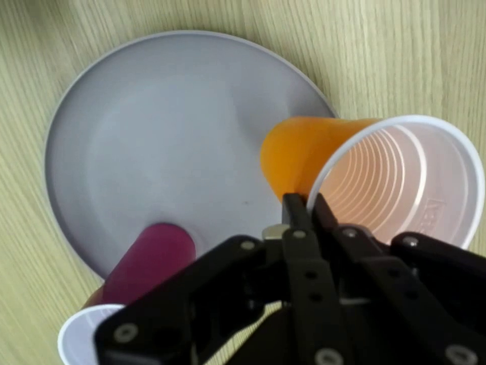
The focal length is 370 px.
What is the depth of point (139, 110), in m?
0.304
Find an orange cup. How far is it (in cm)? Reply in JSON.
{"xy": [394, 168], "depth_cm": 20.2}
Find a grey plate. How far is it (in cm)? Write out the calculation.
Location: (171, 109)
Edge pixels: (45, 180), (327, 103)
Apparent size = √((327 - 45)² + (180 - 103)²) = 292 px
Physical size ≈ 24.9 cm
Depth = focal length × physical size / apparent size = 370 × 24.9 / 292 = 31.6 cm
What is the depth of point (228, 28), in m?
0.280
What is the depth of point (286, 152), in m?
0.210
